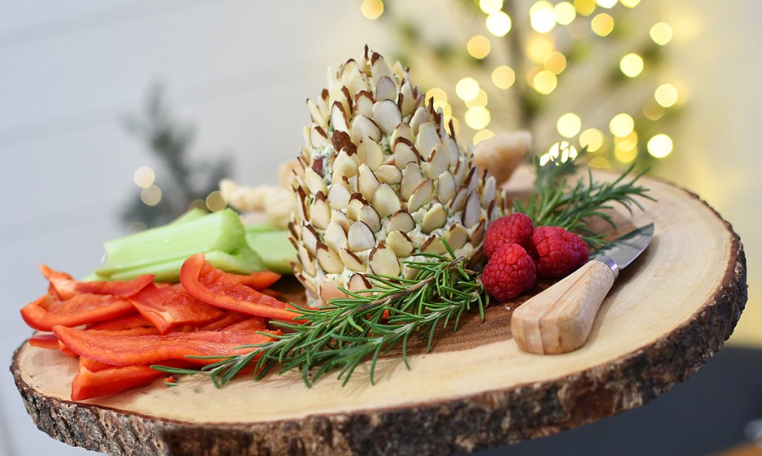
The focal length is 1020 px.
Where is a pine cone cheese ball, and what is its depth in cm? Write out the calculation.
Location: (380, 182)
Edges: (367, 287), (396, 63)
Apparent span = sqrt((396 - 367)^2 + (287 - 63)^2) = 226 px
True span: about 10.4 cm
Distance = focal length * true span / apparent span = 1020 * 10.4 / 226 = 46.9 cm
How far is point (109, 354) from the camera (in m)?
0.44
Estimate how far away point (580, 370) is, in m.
0.39
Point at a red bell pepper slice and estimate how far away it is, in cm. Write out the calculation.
Location: (158, 346)
Edges: (59, 339), (278, 333)
Apparent span = sqrt((278 - 59)^2 + (339 - 333)^2) = 219 px
True span: about 9.6 cm
Distance = focal length * true span / apparent span = 1020 * 9.6 / 219 = 44.7 cm
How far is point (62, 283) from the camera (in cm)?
53.4
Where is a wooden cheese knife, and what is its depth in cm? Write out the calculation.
Location: (574, 298)
Edges: (521, 349), (652, 223)
Apparent span = sqrt((652 - 521)^2 + (349 - 223)^2) = 182 px
True span: about 7.3 cm
Distance = focal length * true span / apparent span = 1020 * 7.3 / 182 = 40.9 cm
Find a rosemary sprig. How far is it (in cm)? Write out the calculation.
Location: (365, 324)
Edges: (155, 367), (479, 281)
Apparent span = sqrt((479 - 155)^2 + (367 - 281)^2) = 335 px
True span: about 14.4 cm
Distance = focal length * true span / apparent span = 1020 * 14.4 / 335 = 43.8 cm
